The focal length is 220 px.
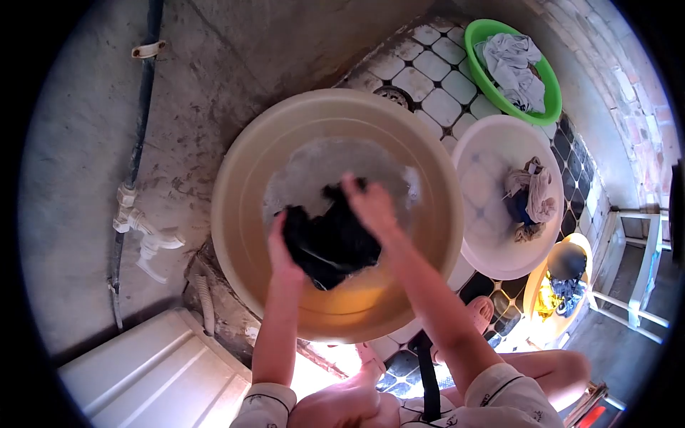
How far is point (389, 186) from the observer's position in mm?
457

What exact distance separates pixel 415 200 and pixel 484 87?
0.364 m

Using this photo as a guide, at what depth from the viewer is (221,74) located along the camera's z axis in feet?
0.702

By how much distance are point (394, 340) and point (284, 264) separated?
394 mm

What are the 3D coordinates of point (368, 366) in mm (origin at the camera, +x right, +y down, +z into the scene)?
(39, 373, 439)

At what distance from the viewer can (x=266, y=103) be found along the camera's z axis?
35.4 centimetres

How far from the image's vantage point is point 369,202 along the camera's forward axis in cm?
32.6

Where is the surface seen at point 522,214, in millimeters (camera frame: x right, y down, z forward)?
(422, 2, 422)

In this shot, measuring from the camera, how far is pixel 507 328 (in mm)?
496

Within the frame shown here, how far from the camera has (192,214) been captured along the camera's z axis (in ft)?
1.269

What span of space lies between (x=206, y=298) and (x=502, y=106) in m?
0.942

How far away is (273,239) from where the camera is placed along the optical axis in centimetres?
32.2

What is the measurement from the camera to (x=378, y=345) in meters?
0.520

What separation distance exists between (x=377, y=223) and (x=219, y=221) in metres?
0.287

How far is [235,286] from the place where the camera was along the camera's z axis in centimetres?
35.8

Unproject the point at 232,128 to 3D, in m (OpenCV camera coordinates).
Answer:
(-0.217, -0.153, 0.329)

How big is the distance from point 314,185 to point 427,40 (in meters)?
0.554
